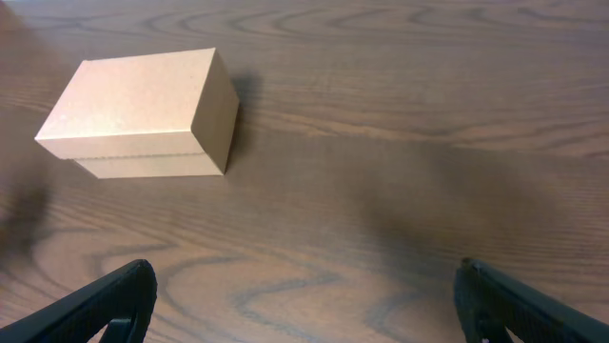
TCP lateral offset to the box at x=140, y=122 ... left 17.7 cm
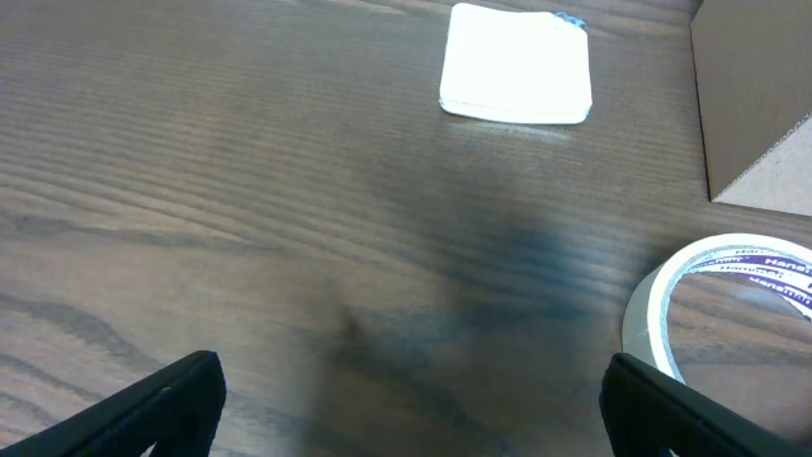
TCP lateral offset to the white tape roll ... right 14.4 cm
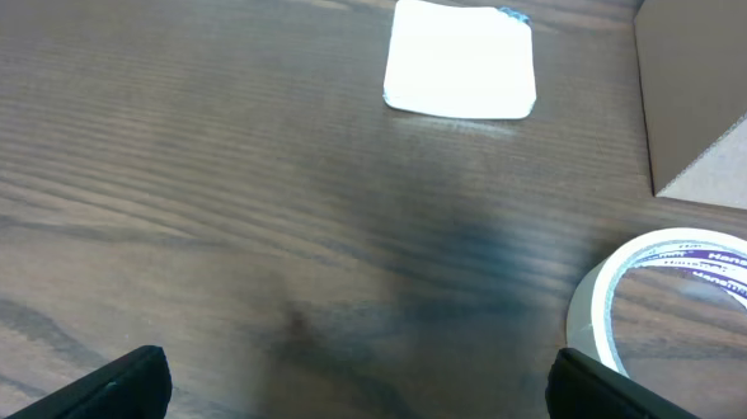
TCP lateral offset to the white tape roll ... right 14.2 cm
